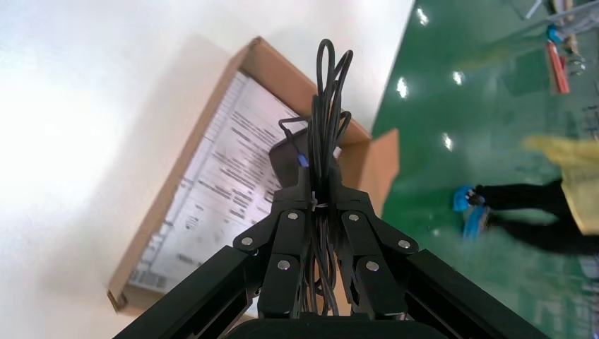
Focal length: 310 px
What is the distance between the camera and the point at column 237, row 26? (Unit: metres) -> 0.304 metres.
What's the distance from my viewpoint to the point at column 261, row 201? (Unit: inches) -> 11.4 inches.
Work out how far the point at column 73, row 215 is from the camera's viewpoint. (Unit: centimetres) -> 21.2 centimetres.
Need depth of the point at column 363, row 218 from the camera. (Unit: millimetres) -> 113 millimetres.
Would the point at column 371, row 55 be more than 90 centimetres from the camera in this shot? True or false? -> False.
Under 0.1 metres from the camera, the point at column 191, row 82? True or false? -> False.
